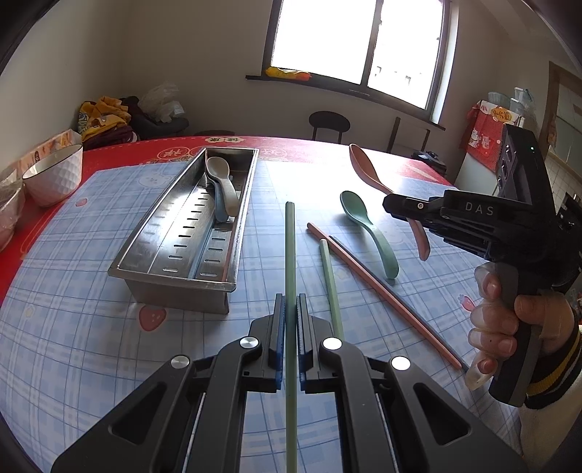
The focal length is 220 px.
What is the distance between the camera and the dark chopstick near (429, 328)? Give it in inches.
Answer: about 6.4 in
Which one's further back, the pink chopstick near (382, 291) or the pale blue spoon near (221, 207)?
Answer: the pale blue spoon
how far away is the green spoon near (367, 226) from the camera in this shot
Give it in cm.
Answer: about 25.2 cm
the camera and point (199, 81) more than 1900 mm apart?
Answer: no
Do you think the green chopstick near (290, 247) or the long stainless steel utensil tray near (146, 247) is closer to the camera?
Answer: the green chopstick
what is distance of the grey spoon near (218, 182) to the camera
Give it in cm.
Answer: about 27.5 cm
